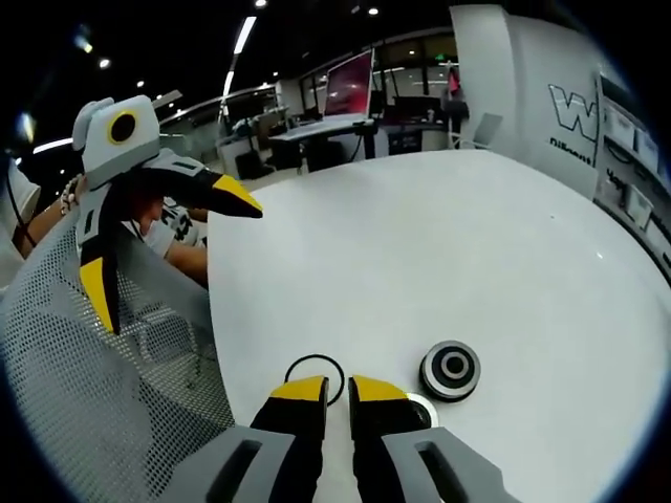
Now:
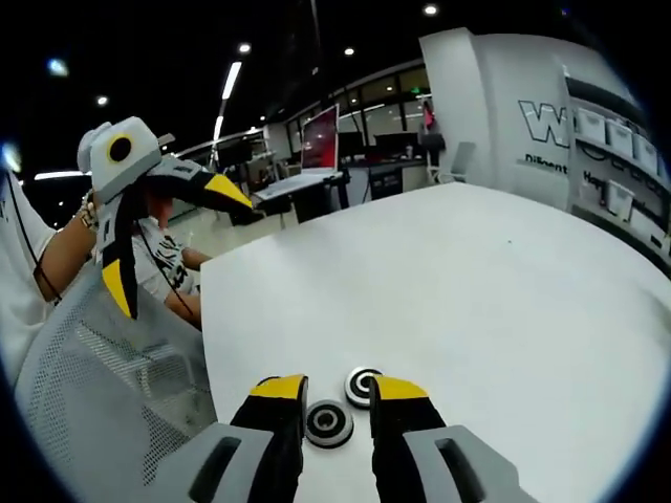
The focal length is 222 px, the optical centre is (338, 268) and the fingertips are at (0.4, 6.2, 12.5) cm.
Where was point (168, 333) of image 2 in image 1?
[164, 292]
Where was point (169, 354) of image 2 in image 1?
[168, 316]
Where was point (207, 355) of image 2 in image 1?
[214, 320]
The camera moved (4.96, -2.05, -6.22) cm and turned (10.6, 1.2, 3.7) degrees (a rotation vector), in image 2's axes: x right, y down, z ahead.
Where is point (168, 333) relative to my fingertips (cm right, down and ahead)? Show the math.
Match in image 1: (164, 292)
Lens distortion: too large to triangulate
Estimated depth ≈ 21.8 cm
Right of the camera ≈ -22.2 cm
Down from the camera ≈ 8.6 cm
Offset = (right, down, depth) − fingertips = (-22.2, 8.6, 21.8) − (0.4, 6.2, 12.5) = (-22.6, 2.4, 9.3) cm
Between the fingers? no
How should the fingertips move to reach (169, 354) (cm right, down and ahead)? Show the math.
Match in image 1: (168, 316)
Lens distortion: too large to triangulate
Estimated depth ≈ 19.6 cm
Right of the camera ≈ -20.5 cm
Down from the camera ≈ 10.5 cm
Offset = (right, down, depth) − fingertips = (-20.5, 10.5, 19.6) − (0.4, 6.2, 12.5) = (-20.9, 4.3, 7.1) cm
Between the fingers? no
